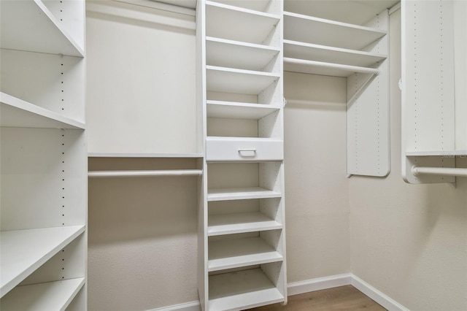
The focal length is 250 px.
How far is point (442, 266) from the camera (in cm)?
141.8
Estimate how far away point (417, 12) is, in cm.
126.0
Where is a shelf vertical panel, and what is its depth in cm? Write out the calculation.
Location: (370, 114)
Edge pixels: (365, 175), (381, 12)
Span in the image = √((381 - 365)² + (175 - 12)²) = 164 px
Actual span ≈ 120.0 cm
Depth = focal length × actual span / span in the image = 250 × 120.0 / 164 = 182.9 cm
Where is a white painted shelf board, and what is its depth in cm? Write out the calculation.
Location: (330, 54)
Edge pixels: (284, 48), (385, 58)
Span in the image = √((385 - 284)² + (58 - 48)²) = 101 px
Actual span ≈ 69.8 cm
Depth = focal length × actual span / span in the image = 250 × 69.8 / 101 = 172.8 cm
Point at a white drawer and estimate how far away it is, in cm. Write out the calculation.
Location: (244, 149)
Edge pixels: (206, 149), (283, 150)
Span in the image = √((283 - 206)² + (150 - 149)²) = 77 px
Actual span ≈ 42.9 cm
Depth = focal length × actual span / span in the image = 250 × 42.9 / 77 = 139.3 cm
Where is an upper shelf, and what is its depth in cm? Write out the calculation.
Location: (328, 32)
Edge pixels: (284, 25), (386, 33)
Span in the image = √((386 - 284)² + (33 - 25)²) = 102 px
Actual span ≈ 69.2 cm
Depth = focal length × actual span / span in the image = 250 × 69.2 / 102 = 169.6 cm
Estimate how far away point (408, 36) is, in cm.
126.0
